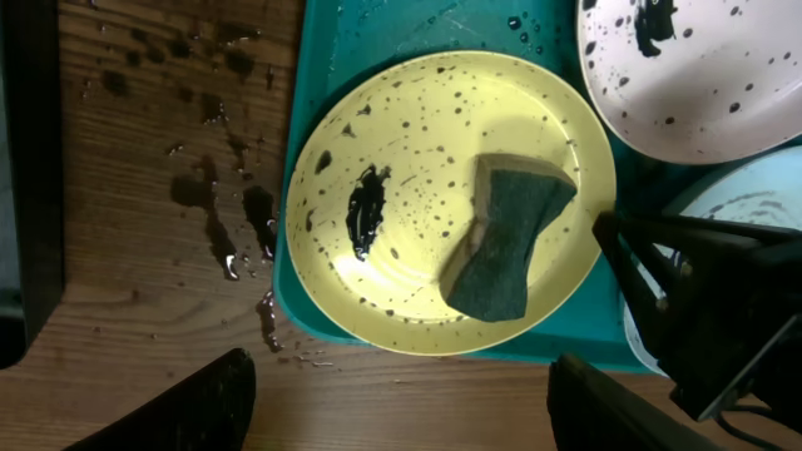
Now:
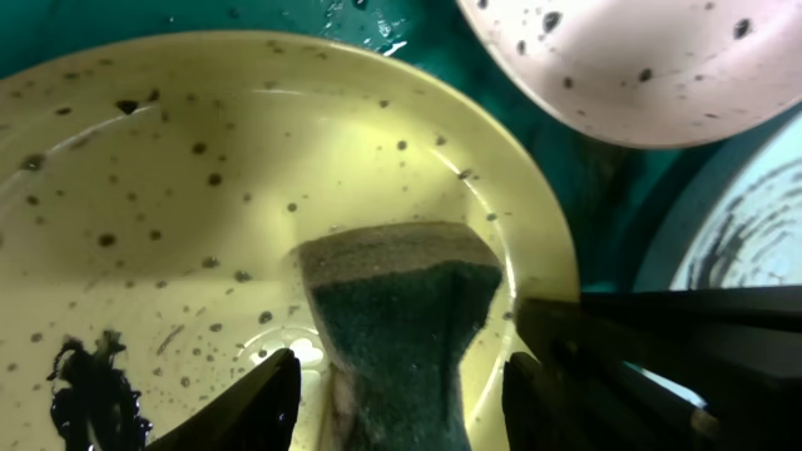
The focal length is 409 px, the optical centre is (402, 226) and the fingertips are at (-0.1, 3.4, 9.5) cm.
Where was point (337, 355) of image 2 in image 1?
[485, 209]
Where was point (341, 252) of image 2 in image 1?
[505, 159]
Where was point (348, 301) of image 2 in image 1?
[507, 179]
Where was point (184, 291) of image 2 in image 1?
[424, 158]
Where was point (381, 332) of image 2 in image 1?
[516, 198]
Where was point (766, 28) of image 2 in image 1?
[748, 110]
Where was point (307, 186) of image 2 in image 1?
[495, 125]
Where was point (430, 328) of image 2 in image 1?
[538, 204]
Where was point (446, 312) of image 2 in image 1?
[547, 198]
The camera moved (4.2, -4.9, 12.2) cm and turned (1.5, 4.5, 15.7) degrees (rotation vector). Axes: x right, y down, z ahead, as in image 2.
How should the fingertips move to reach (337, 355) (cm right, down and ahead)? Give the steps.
In image 1: (485, 209)
Lens distortion: small
With the camera's turn undone = (485, 209) rotated by (-1.5, -4.5, -15.7) degrees = (446, 203)
Disparity in y = 203 − 355 = -152 px
Pixels from centre = 203 − 226 = -23 px
Depth = (focal length × move down − pixels from centre × move ahead) ÷ disparity = (409 × (-4.9) − (-23) × 12.2) ÷ (-152) = (-2004.1 − (-280.6)) ÷ (-152) = -1723.5 ÷ (-152) = 11.3 cm
Right of the camera = (x − centre x) × depth ÷ focal length = (337 − 402) × 11.3 ÷ 409 = -1.8 cm
Down from the camera = (y − centre y) × depth ÷ focal length = (355 − 226) × 11.3 ÷ 409 = 3.6 cm
From the fingertips = (right, down, depth) − fingertips = (-1.8, 3.6, 11.3) − (-0.1, 3.4, 9.5) = (-1.7, 0.2, 1.8) cm
Would closing now pinch that exact spot? maybe
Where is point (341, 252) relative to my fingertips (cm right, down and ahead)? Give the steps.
In image 1: (505, 159)
Lens distortion: small
With the camera's turn undone = (505, 159) rotated by (-1.5, -4.5, -15.7) degrees = (451, 150)
Disparity in x = 451 − 341 = 110 px
Pixels from centre = 451 − 402 = 49 px
Depth = (focal length × move right − pixels from centre × move ahead) ÷ disparity = (409 × 4.2 − 49 × 12.2) ÷ 110 = (1717.8 − 597.8) ÷ 110 = 1120 ÷ 110 = 10.2 cm
Right of the camera = (x − centre x) × depth ÷ focal length = (341 − 402) × 10.2 ÷ 409 = -1.5 cm
Down from the camera = (y − centre y) × depth ÷ focal length = (252 − 226) × 10.2 ÷ 409 = 0.6 cm
From the fingertips = (right, down, depth) − fingertips = (-1.5, 0.6, 10.2) − (-0.1, 3.4, 9.5) = (-1.4, -2.8, 0.7) cm
Would closing now pinch that exact spot? no
